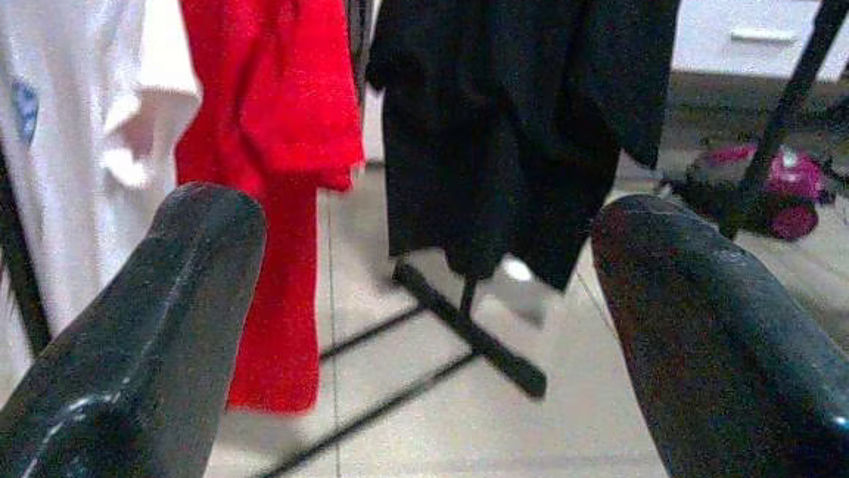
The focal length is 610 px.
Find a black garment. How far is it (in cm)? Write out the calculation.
Position in the image: (522, 47)
Edges: (376, 34), (667, 79)
Apparent span = √((667 − 376)² + (79 − 34)²) = 294 px
Real span ≈ 37.8 cm
Depth = focal length × real span / apparent span = 610 × 37.8 / 294 = 78.4 cm
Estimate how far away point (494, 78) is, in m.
0.79
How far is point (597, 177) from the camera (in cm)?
86.9
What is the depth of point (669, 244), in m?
0.08
